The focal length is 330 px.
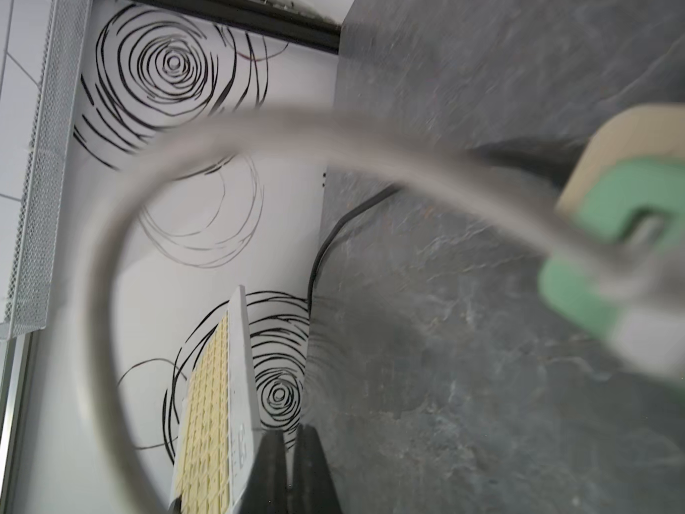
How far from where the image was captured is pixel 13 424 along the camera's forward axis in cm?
36.7

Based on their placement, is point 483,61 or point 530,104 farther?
point 483,61

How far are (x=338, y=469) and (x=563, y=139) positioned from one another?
0.303 meters

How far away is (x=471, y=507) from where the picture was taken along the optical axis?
0.174m

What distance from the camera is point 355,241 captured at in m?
0.350

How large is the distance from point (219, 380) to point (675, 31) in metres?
0.292

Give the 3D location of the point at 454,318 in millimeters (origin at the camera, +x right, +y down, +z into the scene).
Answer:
(61, 32, 201)

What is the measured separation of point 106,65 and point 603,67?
0.570 m

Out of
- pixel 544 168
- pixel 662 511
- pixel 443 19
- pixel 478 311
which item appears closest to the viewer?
pixel 662 511

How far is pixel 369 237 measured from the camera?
0.316 m

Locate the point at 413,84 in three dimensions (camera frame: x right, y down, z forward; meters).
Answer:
(0.054, -0.129, 0.278)

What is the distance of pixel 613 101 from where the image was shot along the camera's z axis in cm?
14.1

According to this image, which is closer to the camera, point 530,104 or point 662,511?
point 662,511

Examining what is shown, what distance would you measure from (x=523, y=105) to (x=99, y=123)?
0.523 m

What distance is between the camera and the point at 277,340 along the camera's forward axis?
51.8 centimetres

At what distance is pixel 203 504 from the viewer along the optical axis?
203mm

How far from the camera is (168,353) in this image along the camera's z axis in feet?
1.515
